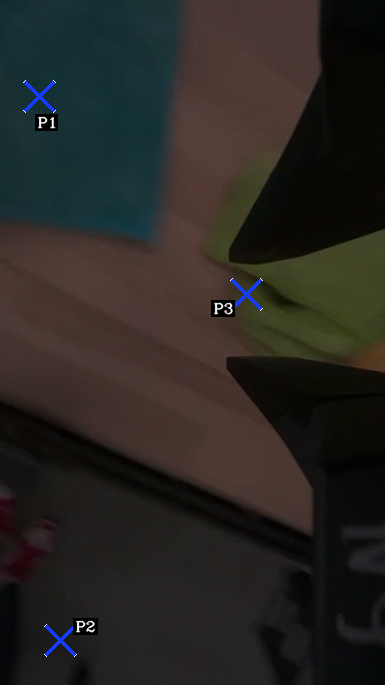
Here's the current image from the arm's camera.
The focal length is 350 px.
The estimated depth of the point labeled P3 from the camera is 28 cm.
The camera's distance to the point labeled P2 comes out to 109 cm.
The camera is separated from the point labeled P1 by 25 cm.
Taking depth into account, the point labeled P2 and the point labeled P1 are 144 cm apart.
